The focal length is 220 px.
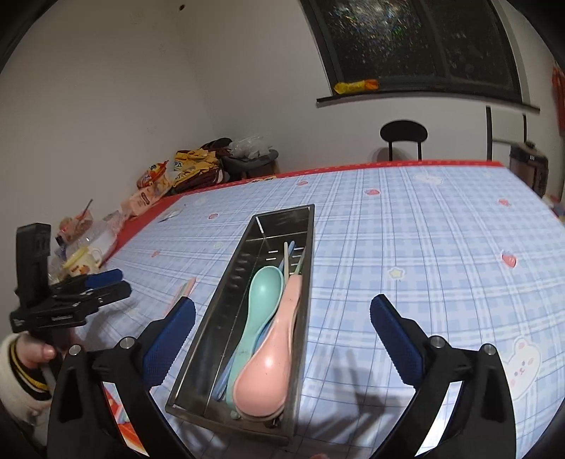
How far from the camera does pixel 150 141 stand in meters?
0.943

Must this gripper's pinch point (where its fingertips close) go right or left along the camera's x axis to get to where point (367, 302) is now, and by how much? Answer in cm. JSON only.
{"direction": "right", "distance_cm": 8.5}

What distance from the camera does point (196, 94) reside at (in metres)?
1.201

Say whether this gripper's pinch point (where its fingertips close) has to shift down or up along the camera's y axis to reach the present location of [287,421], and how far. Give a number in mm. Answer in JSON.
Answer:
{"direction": "down", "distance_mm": 74}

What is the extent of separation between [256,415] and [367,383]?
87 mm

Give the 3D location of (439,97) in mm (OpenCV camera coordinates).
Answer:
(873, -755, 773)

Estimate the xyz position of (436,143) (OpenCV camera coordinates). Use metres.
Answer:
(0.895, -0.525, 0.936)

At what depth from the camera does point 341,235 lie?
0.300 meters

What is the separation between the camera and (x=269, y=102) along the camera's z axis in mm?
1159

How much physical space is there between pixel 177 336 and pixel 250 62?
1474mm

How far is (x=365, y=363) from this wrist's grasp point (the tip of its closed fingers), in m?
0.097

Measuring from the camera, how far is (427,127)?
2.978ft

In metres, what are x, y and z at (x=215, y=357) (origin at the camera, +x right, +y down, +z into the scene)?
(-0.062, 0.116, 0.176)

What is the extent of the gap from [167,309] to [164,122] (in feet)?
3.874

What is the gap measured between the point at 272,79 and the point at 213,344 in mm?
1366

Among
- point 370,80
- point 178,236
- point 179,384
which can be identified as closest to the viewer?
point 179,384

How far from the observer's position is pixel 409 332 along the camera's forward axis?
70mm

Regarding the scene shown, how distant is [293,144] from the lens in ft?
4.164

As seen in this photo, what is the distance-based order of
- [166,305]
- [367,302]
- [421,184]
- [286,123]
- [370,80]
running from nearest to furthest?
1. [367,302]
2. [166,305]
3. [421,184]
4. [370,80]
5. [286,123]

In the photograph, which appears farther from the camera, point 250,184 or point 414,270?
point 250,184

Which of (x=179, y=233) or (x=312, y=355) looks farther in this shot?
(x=179, y=233)

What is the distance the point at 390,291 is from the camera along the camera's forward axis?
196 mm

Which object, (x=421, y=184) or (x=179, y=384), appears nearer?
(x=179, y=384)

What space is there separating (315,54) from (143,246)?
1.259 m

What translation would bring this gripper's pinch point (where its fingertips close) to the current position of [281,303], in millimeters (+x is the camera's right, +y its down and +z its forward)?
(-1, 22, 51)

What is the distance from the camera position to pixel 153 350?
6.2 centimetres

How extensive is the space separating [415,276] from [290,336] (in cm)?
14.7
